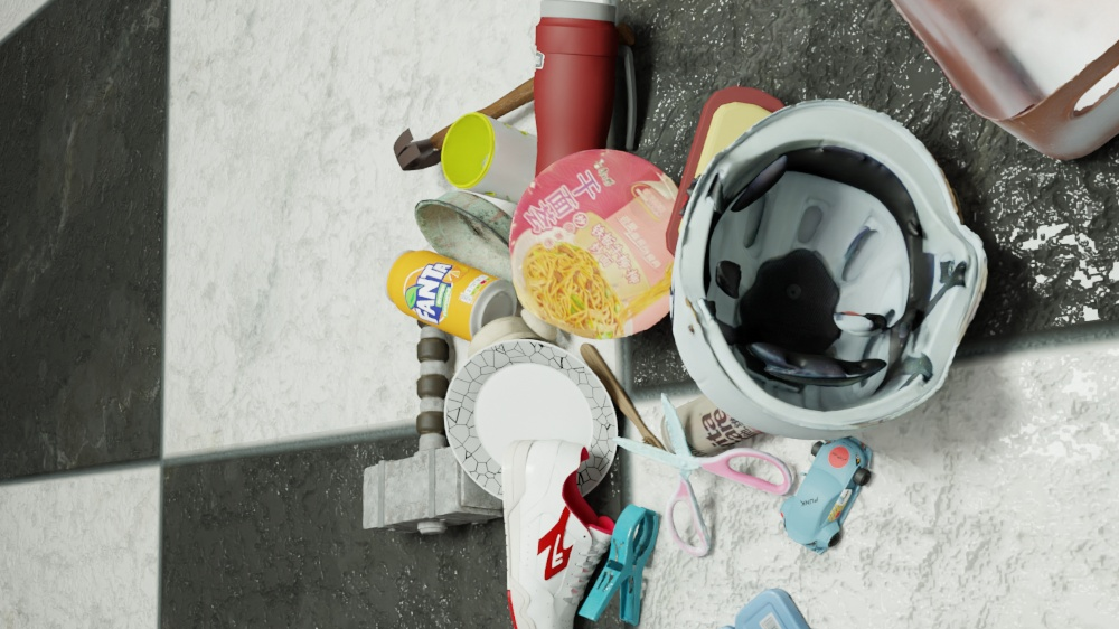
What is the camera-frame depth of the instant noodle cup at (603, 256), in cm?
100.5
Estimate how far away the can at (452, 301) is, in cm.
115.9
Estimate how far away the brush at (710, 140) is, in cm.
94.8
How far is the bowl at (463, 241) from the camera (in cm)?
113.8
